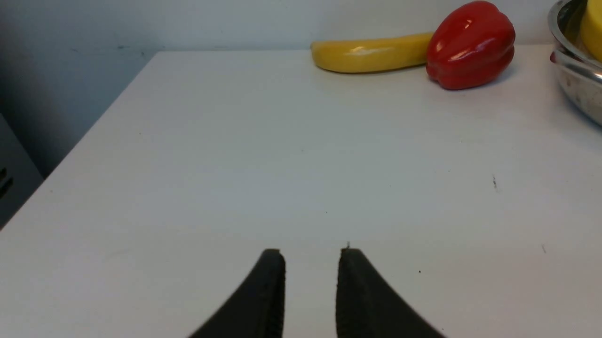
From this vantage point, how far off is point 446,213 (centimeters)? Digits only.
32.0
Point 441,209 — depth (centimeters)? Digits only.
32.4
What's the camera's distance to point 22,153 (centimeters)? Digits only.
57.0
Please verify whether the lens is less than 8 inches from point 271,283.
Yes
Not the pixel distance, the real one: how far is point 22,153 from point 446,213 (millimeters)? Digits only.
546
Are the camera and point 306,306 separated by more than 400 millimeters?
No
